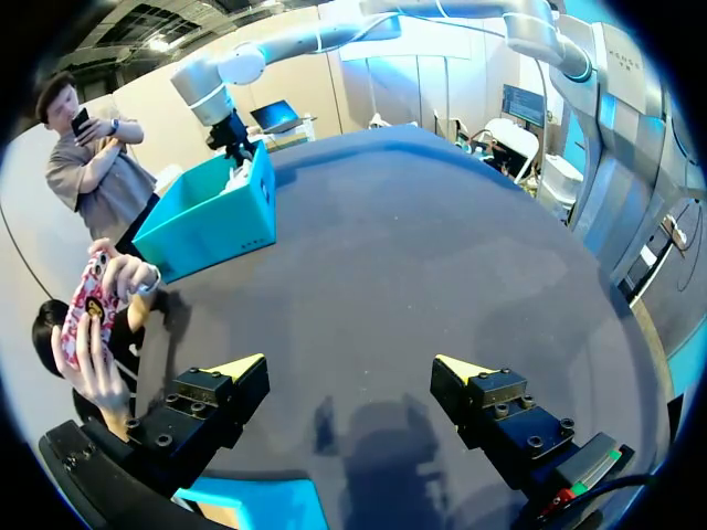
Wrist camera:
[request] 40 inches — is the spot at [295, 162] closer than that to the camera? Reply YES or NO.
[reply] YES.
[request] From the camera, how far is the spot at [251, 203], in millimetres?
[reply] Approximately 373 millimetres.
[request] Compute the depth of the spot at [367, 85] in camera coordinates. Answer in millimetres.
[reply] Approximately 1657 millimetres.
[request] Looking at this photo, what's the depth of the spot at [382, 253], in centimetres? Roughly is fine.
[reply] Approximately 39 centimetres.
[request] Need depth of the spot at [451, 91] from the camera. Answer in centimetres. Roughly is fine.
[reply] Approximately 163 centimetres.
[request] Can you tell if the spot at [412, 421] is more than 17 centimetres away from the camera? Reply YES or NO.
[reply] YES.
